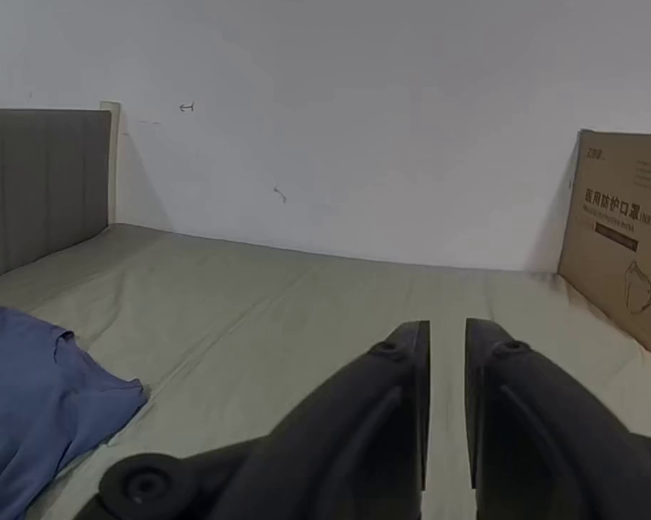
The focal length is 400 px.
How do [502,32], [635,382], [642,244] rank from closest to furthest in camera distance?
[635,382] → [642,244] → [502,32]

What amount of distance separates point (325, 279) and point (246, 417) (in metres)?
0.55

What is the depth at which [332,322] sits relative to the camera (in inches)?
33.00

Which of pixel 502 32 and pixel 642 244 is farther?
pixel 502 32

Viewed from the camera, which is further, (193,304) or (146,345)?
(193,304)

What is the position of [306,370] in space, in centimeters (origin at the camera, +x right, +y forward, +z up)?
(-3.7, 67.4, -18.4)

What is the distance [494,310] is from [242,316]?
573 mm

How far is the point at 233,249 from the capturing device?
1202 mm

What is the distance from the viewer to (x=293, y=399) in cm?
59.9

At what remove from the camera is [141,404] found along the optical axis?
534 millimetres

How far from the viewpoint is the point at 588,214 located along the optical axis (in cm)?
100.5

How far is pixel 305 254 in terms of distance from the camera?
122.5 centimetres

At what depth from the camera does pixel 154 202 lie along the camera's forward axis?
128.5 cm

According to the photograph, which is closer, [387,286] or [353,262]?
[387,286]

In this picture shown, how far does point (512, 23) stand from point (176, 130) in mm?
1097

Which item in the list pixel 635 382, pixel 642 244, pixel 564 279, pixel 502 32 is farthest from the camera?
pixel 564 279

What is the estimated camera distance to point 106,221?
1239 mm

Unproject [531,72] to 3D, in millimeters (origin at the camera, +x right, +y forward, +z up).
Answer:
(604, 995, 553)

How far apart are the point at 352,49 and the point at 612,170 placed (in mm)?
829

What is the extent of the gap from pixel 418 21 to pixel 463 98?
0.27m

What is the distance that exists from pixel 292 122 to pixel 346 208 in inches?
11.82

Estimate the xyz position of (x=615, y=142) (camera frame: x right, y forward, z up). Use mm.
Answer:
(784, 864, 295)

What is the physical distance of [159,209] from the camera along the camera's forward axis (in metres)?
1.29
